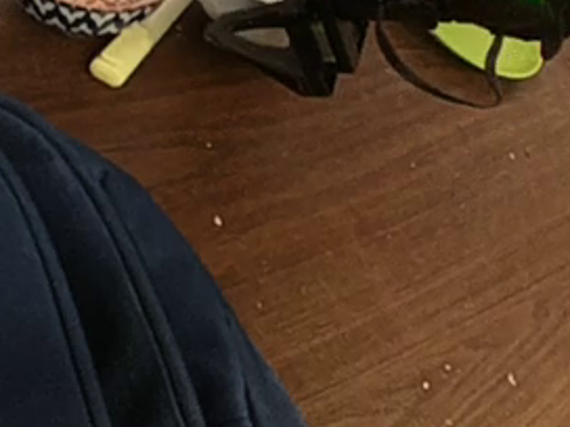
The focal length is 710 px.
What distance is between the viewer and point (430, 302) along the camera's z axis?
42.7cm

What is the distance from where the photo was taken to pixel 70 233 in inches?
7.09

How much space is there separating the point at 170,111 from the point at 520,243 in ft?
0.86

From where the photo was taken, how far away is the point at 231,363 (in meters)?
0.19

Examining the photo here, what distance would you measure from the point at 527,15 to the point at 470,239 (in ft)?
0.68

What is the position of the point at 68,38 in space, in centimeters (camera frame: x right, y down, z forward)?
(-13.8, -11.2, 42.7)

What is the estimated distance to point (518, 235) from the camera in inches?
19.45

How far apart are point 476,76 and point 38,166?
0.47m

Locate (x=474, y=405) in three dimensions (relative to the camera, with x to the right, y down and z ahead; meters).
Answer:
(0.112, 0.113, 0.398)

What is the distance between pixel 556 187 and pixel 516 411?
8.35 inches

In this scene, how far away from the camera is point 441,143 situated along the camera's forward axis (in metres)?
0.51

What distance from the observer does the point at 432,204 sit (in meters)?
0.47

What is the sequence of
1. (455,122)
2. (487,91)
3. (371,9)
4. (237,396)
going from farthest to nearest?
1. (487,91)
2. (455,122)
3. (371,9)
4. (237,396)

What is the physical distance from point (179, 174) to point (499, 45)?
333mm

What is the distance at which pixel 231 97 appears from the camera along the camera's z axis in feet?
1.49

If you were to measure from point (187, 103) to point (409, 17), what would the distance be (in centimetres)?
17.0

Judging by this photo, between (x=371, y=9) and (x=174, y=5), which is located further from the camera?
(x=174, y=5)

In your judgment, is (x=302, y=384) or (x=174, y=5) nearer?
(x=302, y=384)

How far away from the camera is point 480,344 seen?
0.42 m

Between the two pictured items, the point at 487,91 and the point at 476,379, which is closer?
the point at 476,379

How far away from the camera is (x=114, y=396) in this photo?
170 mm

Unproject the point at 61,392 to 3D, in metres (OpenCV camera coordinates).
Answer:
(-0.053, 0.043, 0.158)

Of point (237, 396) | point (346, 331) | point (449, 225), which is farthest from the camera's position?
point (449, 225)
